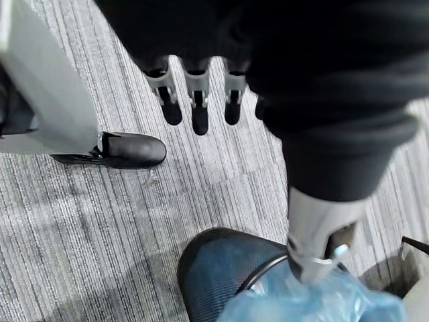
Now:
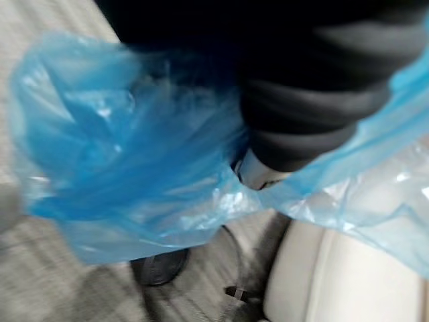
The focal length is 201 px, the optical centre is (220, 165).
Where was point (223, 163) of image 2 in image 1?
moved
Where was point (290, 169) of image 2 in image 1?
on the gripper
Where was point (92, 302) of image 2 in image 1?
[122, 289]
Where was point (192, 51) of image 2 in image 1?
moved
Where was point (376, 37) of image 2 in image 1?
moved
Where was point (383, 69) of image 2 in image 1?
on the gripper
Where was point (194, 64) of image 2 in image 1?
moved
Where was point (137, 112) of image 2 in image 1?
out of view
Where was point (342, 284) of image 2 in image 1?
out of view
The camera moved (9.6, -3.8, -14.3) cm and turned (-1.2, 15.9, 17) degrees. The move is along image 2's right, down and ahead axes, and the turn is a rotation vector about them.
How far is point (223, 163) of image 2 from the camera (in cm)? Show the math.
Match in image 1: it moved, so can't triangulate
Depth by eye ≈ 10.3 cm
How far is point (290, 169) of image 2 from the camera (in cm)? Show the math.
Match in image 1: it moves with the camera, so can't triangulate
Depth by eye ≈ 6.7 cm
